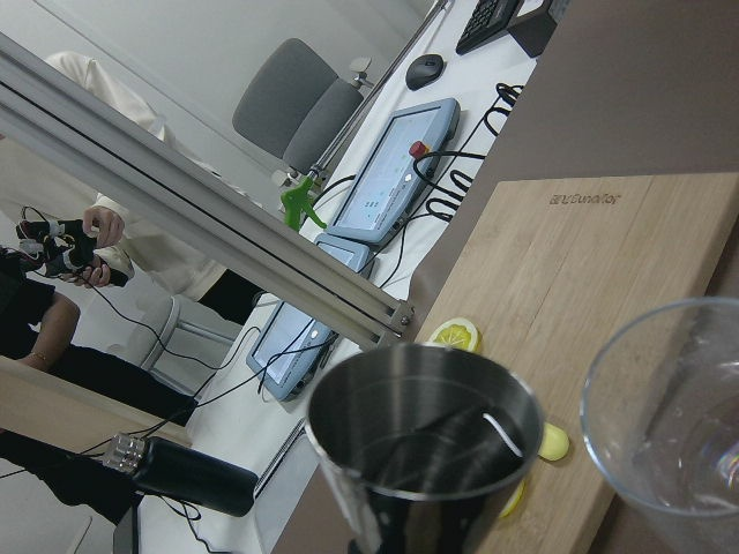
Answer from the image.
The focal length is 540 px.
How far away does the surface at (84, 440) sit from the point where this was shot? -> Somewhere near 101.9 cm.
Say which is more distant from the camera: the surface at (718, 244) or the surface at (687, 132). -> The surface at (687, 132) is deeper.
From the camera, how far is the surface at (550, 270)? -> Close to 45.0 cm.
Tell me the distance from the viewpoint to the surface at (20, 110). -> I'd say 38.7 cm.
